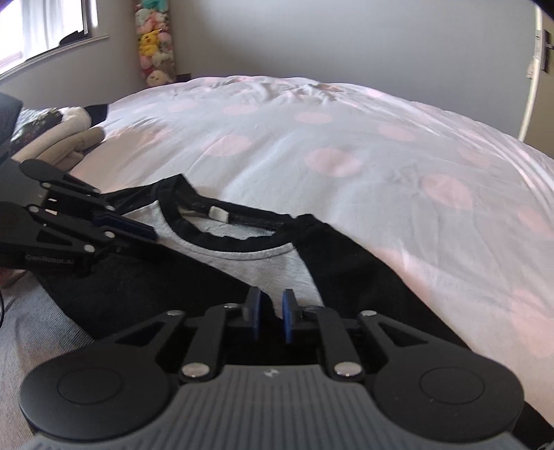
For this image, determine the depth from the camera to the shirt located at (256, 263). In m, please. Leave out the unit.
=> 0.192
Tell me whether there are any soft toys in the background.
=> Yes, there is a colourful column of soft toys against the wall.
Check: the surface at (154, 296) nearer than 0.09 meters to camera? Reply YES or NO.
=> NO
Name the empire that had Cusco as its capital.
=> The Inca Empire
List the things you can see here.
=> Gripper, garment, bed, spotted sheet, stuffed toys, wall, window
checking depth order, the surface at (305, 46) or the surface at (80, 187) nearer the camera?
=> surface at (80, 187)
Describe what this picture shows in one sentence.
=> A black gripper is positioned over a dark garment with a light grey inside, spread on a bed with a pale spotted sheet.
